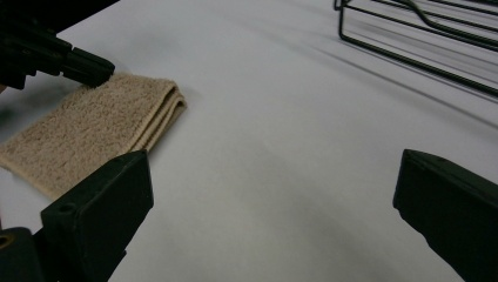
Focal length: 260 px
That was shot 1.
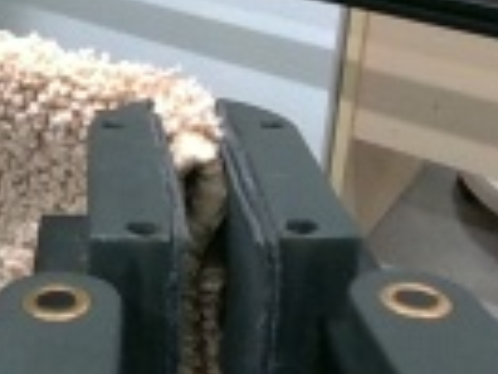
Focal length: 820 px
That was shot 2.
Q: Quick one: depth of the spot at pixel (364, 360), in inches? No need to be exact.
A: about 3 inches
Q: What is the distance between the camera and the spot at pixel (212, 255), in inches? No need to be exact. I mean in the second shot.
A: about 4 inches
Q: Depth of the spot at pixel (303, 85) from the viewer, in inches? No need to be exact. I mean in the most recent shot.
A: about 57 inches
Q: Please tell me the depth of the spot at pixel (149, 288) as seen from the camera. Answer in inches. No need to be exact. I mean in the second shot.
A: about 3 inches
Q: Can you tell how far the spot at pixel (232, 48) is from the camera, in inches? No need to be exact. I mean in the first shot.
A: about 11 inches
